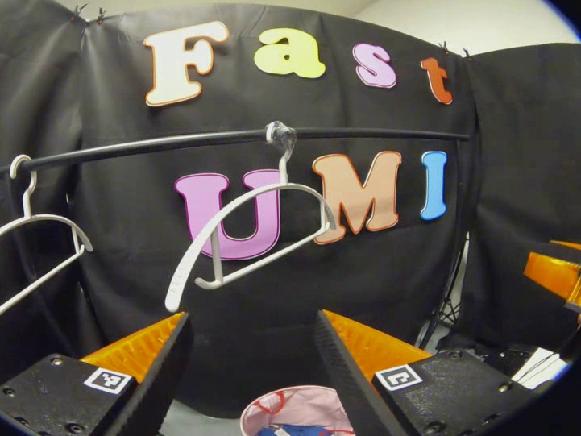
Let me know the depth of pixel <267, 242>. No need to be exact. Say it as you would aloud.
Sixty-nine centimetres
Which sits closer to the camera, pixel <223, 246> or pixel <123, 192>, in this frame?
Pixel <123, 192>
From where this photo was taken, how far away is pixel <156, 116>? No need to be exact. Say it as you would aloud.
Fifty-three centimetres
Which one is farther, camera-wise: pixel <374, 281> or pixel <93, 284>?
Pixel <374, 281>
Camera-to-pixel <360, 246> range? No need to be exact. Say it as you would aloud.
Seventy-nine centimetres
